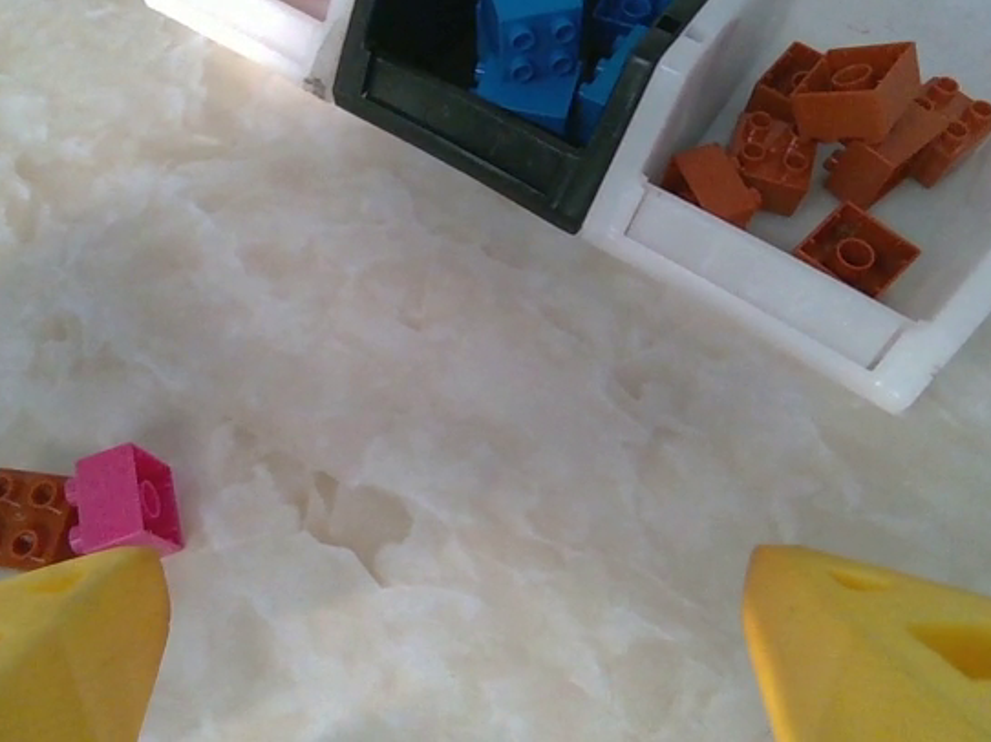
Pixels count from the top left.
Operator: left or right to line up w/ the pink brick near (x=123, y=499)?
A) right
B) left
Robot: B
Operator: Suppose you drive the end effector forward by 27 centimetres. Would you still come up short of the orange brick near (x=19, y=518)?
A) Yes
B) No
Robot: B
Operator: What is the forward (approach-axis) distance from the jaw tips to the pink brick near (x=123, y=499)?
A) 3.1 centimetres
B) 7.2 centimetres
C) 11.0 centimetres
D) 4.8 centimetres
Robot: C
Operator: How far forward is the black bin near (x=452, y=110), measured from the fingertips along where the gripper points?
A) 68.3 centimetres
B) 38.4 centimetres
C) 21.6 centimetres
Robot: C
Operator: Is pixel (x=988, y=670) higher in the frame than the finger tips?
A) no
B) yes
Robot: A
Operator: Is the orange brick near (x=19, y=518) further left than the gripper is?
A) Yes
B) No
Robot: A
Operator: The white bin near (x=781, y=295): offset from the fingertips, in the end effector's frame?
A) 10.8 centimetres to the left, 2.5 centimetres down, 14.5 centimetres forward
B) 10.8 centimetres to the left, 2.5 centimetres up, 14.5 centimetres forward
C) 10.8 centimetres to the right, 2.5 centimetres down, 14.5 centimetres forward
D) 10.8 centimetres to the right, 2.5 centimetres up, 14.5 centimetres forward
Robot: C
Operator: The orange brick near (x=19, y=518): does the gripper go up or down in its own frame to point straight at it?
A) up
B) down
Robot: B
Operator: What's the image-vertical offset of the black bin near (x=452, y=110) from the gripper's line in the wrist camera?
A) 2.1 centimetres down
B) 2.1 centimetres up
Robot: B
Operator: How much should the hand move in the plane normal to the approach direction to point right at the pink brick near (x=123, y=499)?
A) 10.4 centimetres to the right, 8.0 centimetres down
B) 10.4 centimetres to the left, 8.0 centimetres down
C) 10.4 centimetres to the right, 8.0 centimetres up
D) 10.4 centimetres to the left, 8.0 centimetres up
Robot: B
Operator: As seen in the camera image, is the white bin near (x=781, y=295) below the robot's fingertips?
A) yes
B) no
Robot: B
